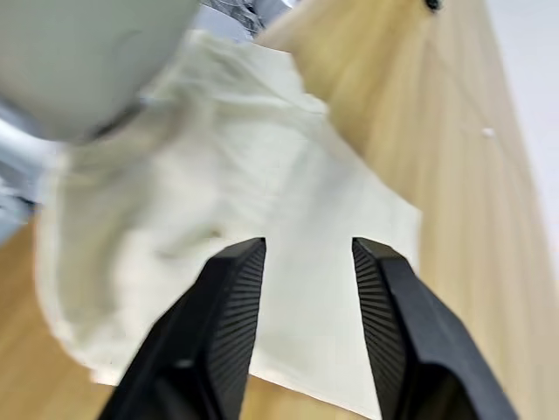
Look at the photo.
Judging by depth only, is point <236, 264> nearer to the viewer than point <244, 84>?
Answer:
Yes.
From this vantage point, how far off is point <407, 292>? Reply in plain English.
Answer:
Point <407, 292> sits about 0.063 meters away.
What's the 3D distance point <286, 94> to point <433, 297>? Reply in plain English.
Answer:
I'd say 0.339 meters.
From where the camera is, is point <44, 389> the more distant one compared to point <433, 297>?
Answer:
Yes.
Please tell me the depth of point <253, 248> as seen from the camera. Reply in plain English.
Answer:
Maybe 0.084 meters.
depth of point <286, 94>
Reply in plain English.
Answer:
Close to 0.345 meters.
